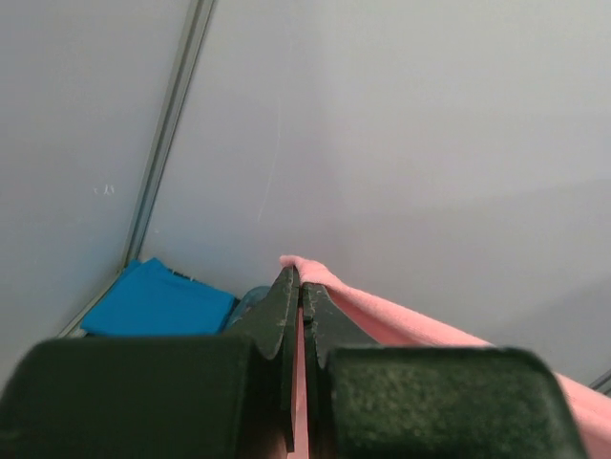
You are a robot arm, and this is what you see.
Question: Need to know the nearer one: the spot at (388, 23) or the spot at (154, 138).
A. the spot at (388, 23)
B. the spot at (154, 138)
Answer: A.

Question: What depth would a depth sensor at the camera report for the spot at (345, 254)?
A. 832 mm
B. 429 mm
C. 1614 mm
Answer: A.

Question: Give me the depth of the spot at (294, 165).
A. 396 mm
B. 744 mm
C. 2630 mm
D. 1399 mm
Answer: B.

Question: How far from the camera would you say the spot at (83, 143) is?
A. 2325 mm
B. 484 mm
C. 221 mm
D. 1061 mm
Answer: B.

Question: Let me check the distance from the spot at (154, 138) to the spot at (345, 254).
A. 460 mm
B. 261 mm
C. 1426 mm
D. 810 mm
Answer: A.

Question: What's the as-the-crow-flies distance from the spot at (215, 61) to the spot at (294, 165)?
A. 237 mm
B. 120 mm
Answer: A.

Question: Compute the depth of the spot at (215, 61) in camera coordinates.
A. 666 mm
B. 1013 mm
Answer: A.

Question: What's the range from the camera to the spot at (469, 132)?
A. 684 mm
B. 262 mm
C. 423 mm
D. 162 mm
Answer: A.

